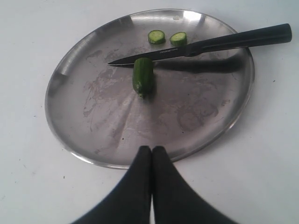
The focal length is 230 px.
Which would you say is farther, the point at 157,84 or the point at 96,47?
the point at 96,47

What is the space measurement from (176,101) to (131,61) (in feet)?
0.301

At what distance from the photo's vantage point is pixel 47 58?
1.185 feet

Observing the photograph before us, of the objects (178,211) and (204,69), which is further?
(204,69)

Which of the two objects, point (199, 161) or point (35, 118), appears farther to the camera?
point (35, 118)

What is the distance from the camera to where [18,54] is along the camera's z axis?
1.269 feet

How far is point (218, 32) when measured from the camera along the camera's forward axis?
313 mm

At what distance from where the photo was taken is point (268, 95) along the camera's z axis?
239mm

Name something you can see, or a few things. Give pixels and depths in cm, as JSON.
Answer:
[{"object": "plate", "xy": [70, 79], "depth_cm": 31.5}, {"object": "vegetable", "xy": [143, 76], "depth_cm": 26.6}]

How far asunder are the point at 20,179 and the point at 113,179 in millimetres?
101

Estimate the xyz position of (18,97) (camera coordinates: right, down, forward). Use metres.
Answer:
(-0.177, -0.005, 0.317)

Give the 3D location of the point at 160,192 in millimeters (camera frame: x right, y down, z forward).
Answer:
(4, 30, 76)

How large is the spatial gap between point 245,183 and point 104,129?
0.481ft

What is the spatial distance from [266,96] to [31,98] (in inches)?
11.37

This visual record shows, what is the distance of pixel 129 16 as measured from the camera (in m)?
0.375

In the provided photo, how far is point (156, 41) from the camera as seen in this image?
32.4cm

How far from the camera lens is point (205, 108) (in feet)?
0.800

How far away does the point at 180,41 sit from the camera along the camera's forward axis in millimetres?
312
